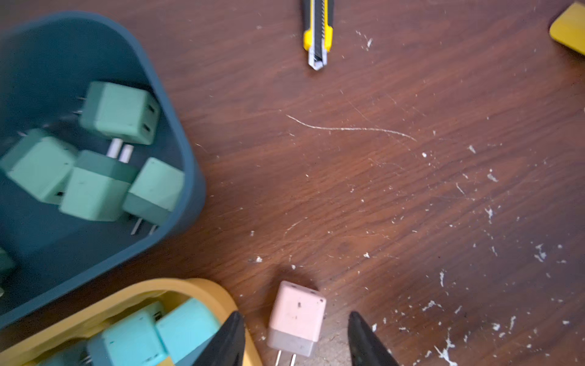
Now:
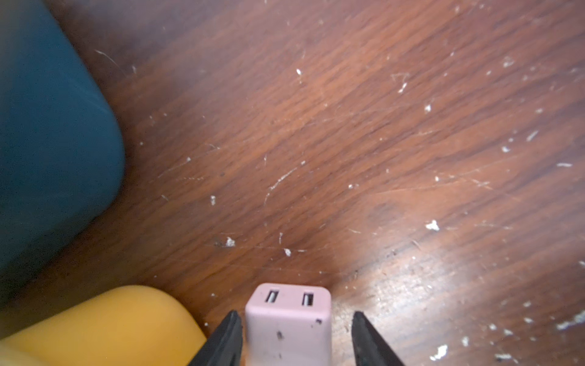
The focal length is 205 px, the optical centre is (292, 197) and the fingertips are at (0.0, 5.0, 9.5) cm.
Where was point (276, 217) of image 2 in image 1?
[289, 246]
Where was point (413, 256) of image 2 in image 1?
[358, 270]
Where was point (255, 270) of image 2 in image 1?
[272, 278]
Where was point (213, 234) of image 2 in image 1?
[248, 254]
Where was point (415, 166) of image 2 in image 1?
[358, 225]
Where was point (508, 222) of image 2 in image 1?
[397, 255]
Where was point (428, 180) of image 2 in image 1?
[363, 232]
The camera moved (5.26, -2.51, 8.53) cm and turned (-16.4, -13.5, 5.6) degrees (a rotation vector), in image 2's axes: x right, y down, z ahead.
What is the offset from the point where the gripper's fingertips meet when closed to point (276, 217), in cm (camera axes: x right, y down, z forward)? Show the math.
Same point in image 1: (289, 246)
Lens distortion: small
Without the rotation = (289, 246) rotated by (16.4, 13.5, -5.6) degrees = (340, 184)
Parallax in x = 340 - 276 = 64 px
Pixels from centre = 340 - 292 = 48 px
Depth = (focal length × move right - pixels from centre × move ahead) / parallax = (205 × 5.26 - 48 × 8.53) / 64 = (1078.3 - 409.44) / 64 = 668.86 / 64 = 10.5 cm
Right of the camera = (x - centre x) × depth / focal length = (276 - 292) × 10.5 / 205 = -0.8 cm
Down from the camera = (y - centre y) × depth / focal length = (217 - 197) × 10.5 / 205 = 1.0 cm
From the fingertips = (right, down, depth) - fingertips = (-0.8, 1.0, 10.5) - (0.0, 5.0, 9.5) = (-0.8, -4.0, 1.0) cm
Would closing now pinch that exact spot? no
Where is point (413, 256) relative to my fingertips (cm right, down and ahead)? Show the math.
Same point in image 1: (358, 270)
Lens distortion: small, but non-square pixels can throw off triangulation
Estimated depth ≈ 10.1 cm
Right of the camera ≈ 5.9 cm
Down from the camera ≈ 2.6 cm
From the fingertips = (right, down, depth) - fingertips = (5.9, 2.6, 10.1) - (0.0, 5.0, 9.5) = (5.9, -2.4, 0.6) cm
Would closing now pinch that exact spot? no
